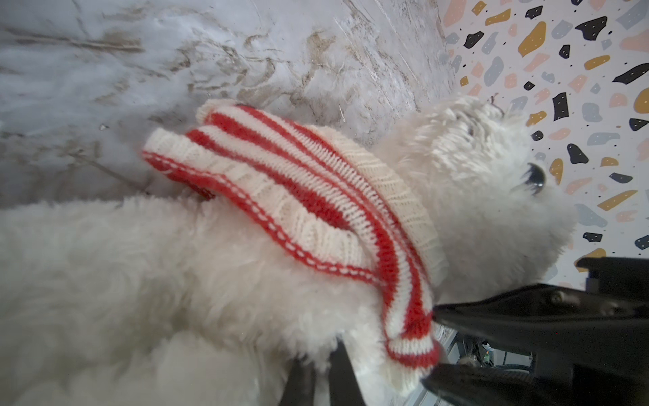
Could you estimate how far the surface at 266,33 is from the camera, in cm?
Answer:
20.5 cm.
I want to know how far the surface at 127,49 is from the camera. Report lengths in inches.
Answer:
5.3 in.
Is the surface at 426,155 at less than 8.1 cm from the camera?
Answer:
No.
